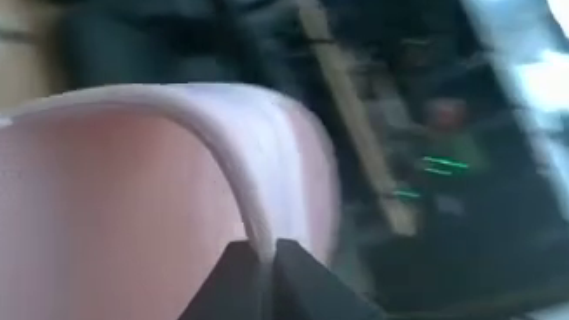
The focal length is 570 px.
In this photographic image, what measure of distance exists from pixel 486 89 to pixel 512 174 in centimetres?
50.0

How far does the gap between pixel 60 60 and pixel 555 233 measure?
10.930 feet

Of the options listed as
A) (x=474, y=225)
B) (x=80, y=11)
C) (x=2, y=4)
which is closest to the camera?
(x=2, y=4)

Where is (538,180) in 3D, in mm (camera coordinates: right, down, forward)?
(1389, 111, 3320)

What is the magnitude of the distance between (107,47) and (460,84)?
2.823 m

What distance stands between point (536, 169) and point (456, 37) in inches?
33.91

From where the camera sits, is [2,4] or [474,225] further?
[474,225]

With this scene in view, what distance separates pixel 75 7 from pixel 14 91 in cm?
20.4

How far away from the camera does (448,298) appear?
3448 mm

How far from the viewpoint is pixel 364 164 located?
287.6 centimetres

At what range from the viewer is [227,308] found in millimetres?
75

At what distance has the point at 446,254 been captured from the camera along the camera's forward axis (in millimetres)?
3400

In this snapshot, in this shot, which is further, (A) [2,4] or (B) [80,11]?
(B) [80,11]

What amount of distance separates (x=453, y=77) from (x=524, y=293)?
1.316 meters

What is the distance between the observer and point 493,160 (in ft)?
10.840

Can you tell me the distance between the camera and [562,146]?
11.020ft

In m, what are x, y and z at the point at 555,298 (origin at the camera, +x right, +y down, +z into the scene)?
(1.534, 0.792, 3.433)

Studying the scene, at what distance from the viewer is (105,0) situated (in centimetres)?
72.8

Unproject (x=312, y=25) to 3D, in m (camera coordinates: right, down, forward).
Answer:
(0.134, -0.705, 2.999)

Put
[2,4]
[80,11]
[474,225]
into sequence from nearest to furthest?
[2,4] → [80,11] → [474,225]

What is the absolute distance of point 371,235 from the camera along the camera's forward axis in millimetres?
2874

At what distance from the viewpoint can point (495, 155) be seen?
3.300m
